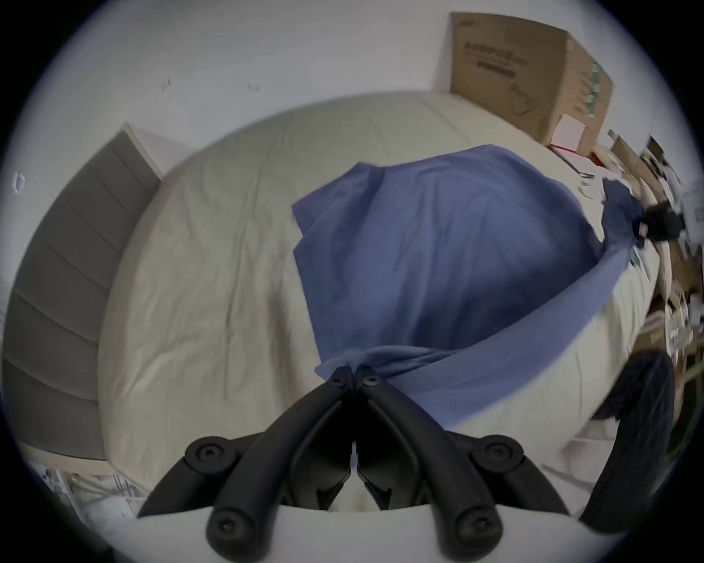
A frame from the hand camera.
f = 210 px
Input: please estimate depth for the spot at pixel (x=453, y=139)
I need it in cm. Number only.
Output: 39.4
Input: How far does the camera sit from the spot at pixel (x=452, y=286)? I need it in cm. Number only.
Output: 22.1
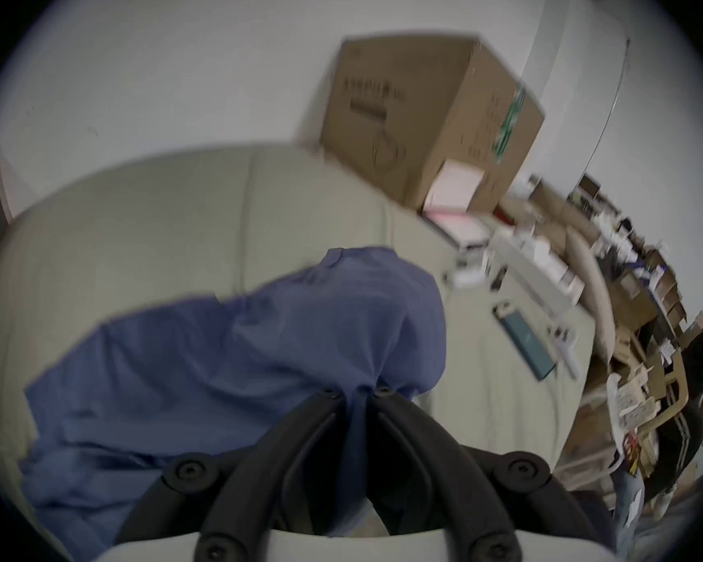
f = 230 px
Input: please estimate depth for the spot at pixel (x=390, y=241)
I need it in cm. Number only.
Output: 43.7
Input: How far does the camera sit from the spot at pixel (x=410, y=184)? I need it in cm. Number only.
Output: 54.3
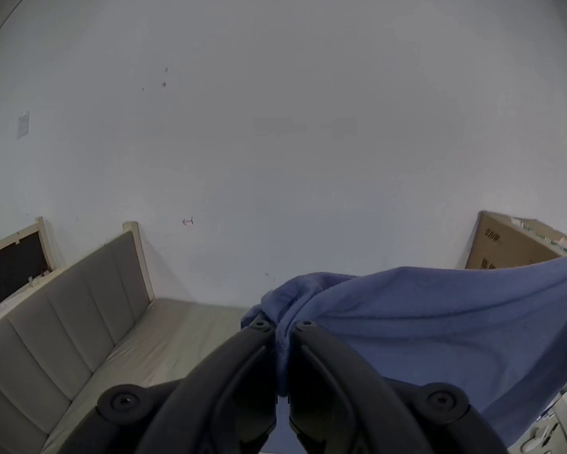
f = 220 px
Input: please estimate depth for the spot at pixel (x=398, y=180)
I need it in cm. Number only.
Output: 74.9
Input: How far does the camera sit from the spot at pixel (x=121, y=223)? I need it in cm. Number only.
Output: 85.7
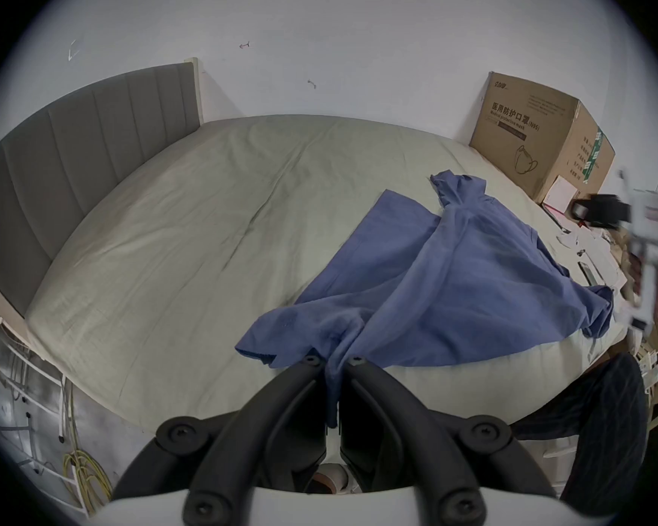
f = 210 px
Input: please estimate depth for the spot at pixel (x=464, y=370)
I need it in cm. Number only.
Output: 17.7
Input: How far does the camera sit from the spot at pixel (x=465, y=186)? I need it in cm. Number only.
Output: 41.9
